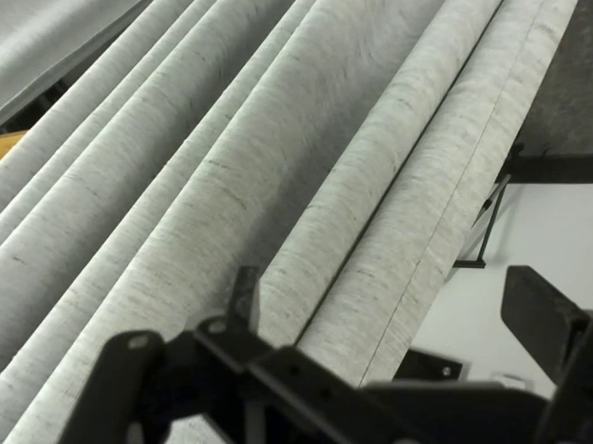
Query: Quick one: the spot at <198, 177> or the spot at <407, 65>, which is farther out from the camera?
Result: The spot at <407, 65>
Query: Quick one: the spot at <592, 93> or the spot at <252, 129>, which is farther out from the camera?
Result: The spot at <592, 93>
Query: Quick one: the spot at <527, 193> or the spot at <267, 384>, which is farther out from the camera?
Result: The spot at <527, 193>
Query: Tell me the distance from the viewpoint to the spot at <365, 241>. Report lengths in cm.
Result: 35.1 cm
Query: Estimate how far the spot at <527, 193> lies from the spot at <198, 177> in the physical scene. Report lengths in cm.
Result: 178.7 cm
